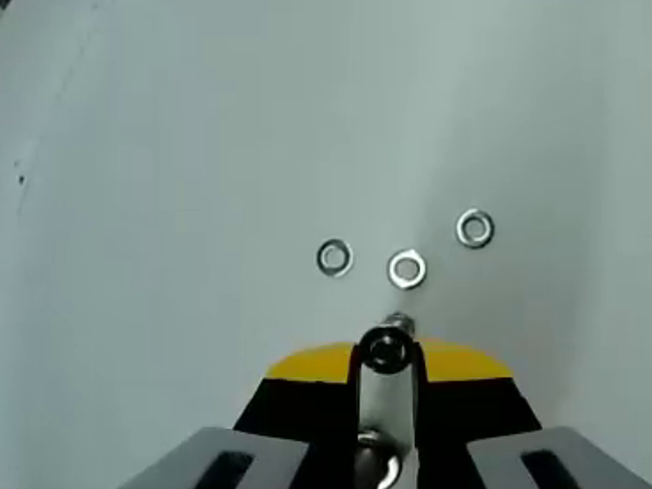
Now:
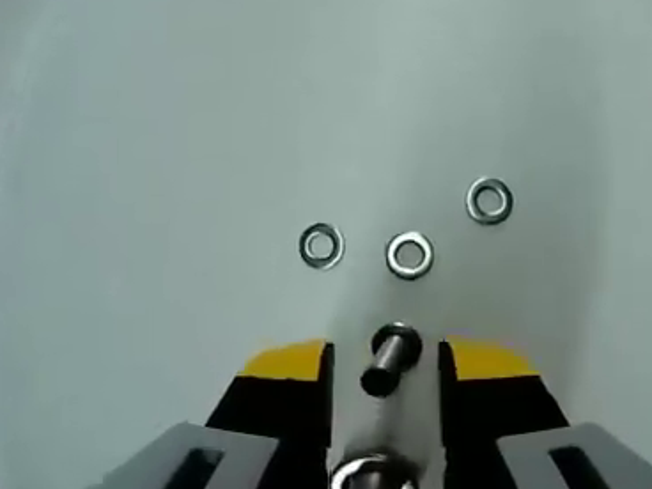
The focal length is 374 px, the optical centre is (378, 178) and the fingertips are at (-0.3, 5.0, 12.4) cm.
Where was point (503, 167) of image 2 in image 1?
[494, 199]
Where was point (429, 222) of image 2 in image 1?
[425, 242]
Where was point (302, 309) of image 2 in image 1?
[318, 312]
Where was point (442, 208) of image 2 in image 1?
[436, 231]
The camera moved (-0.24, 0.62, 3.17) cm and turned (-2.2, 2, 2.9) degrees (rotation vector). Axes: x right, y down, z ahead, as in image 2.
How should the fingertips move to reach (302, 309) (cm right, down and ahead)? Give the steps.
Match in image 1: (318, 312)
Lens distortion: too large to triangulate
Estimated depth ≈ 15.2 cm
Right of the camera ≈ -3.3 cm
Down from the camera ≈ 5.6 cm
From the fingertips = (right, down, depth) - fingertips = (-3.3, 5.6, 15.2) - (-0.3, 5.0, 12.4) = (-3.0, 0.6, 2.8) cm
Between the fingers? no
